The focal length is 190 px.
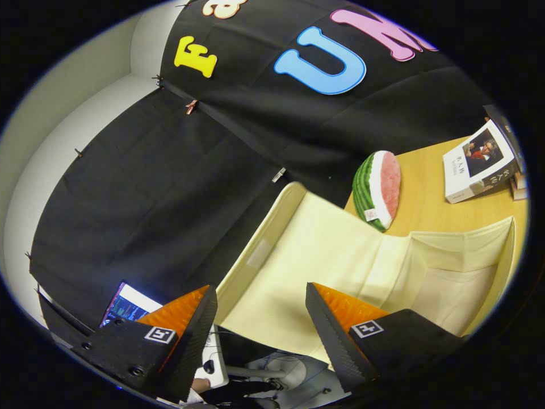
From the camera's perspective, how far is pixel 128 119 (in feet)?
2.504

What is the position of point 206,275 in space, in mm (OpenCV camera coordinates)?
(-334, 420, 852)

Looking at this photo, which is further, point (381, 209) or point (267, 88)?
point (267, 88)

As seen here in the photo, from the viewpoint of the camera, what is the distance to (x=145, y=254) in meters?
0.757

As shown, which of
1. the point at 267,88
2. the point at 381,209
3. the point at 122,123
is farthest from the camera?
the point at 122,123

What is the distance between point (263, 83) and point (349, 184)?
666 mm

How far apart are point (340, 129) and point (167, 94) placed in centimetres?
106.7

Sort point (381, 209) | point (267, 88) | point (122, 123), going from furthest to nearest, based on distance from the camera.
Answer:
point (122, 123)
point (267, 88)
point (381, 209)

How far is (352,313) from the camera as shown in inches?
3.43

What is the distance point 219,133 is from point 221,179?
1.019 feet

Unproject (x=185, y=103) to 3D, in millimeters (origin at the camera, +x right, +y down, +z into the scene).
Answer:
(-514, -718, 885)

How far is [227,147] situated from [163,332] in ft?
3.270

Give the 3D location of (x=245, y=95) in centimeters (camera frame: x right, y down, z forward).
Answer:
(-11.6, -59.0, 72.7)

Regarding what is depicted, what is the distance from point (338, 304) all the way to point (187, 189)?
904 mm

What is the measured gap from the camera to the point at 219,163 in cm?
92.2

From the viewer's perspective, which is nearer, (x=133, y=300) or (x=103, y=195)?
(x=133, y=300)

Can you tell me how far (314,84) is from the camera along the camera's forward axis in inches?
21.78

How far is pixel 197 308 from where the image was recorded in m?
0.095

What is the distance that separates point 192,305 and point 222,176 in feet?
2.886

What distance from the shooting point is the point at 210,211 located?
894 millimetres

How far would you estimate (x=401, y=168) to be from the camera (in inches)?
21.72

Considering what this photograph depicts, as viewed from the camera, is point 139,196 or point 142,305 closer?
point 142,305

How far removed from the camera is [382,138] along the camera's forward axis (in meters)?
0.598
